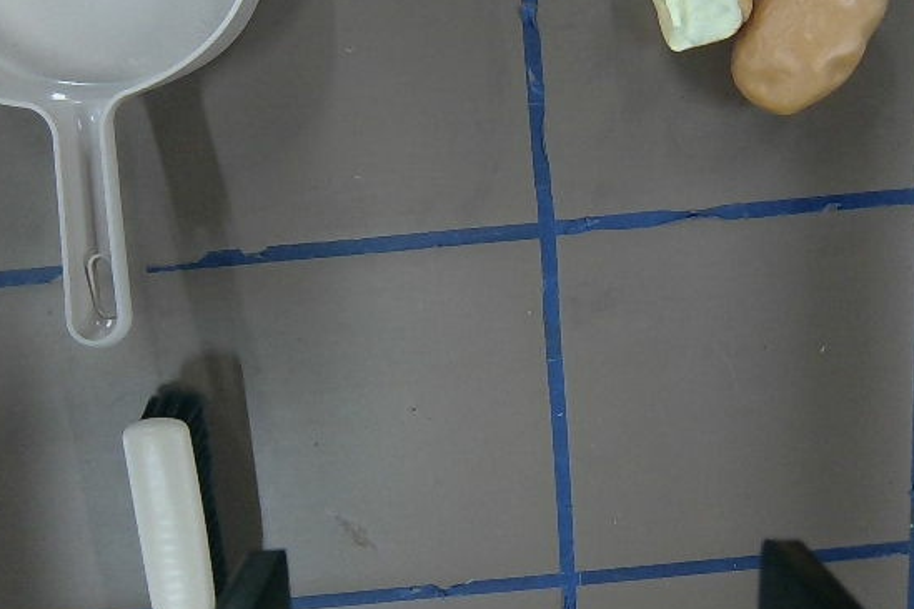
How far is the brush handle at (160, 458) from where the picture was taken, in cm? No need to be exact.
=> Somewhere near 45 centimetres.
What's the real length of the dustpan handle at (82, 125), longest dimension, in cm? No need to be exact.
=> Approximately 13 centimetres.
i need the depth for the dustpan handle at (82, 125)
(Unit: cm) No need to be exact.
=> Its depth is about 41 centimetres.
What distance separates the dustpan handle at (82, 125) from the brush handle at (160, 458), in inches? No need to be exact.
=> Best guess: 7 inches.
